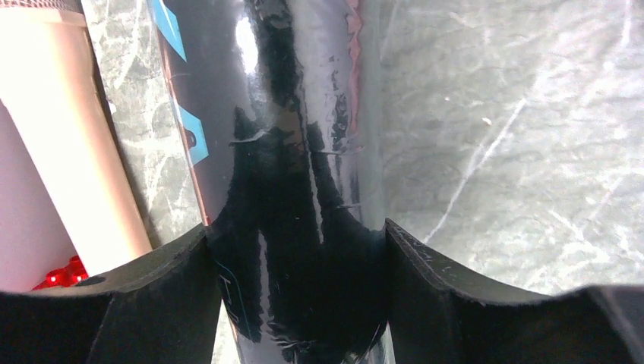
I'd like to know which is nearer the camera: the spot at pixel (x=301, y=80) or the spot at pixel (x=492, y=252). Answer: Between the spot at pixel (x=301, y=80) and the spot at pixel (x=492, y=252), the one closer to the camera is the spot at pixel (x=301, y=80).
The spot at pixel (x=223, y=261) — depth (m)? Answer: In this image, the depth of the spot at pixel (x=223, y=261) is roughly 0.103 m.
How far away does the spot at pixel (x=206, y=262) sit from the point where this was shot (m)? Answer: The spot at pixel (x=206, y=262) has a depth from the camera of 0.107 m.
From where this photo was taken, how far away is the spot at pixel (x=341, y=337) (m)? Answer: In camera coordinates, the spot at pixel (x=341, y=337) has a depth of 0.105 m.
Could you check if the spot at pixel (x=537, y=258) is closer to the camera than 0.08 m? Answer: No
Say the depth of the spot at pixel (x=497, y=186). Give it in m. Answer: From where the picture was taken, the spot at pixel (x=497, y=186) is about 0.165 m away.
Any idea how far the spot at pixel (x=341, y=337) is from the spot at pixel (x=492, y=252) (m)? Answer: Straight-line distance, the spot at pixel (x=341, y=337) to the spot at pixel (x=492, y=252): 0.117 m.
